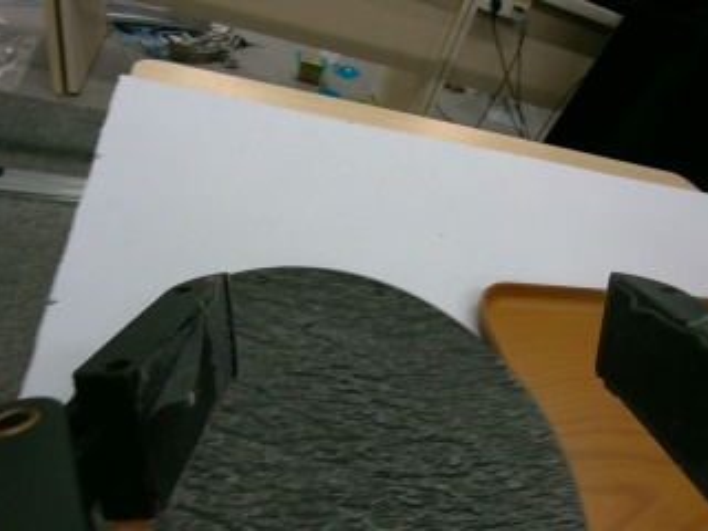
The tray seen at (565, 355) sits 310 mm from the camera.
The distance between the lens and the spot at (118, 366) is 67 mm.
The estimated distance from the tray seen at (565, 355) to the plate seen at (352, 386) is 164 mm.
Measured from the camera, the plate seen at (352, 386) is 226 mm away.
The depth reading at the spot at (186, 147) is 364 mm.
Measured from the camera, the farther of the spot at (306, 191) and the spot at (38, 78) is the spot at (38, 78).
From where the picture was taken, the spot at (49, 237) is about 1100 mm away.
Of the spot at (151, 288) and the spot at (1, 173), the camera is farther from the spot at (1, 173).
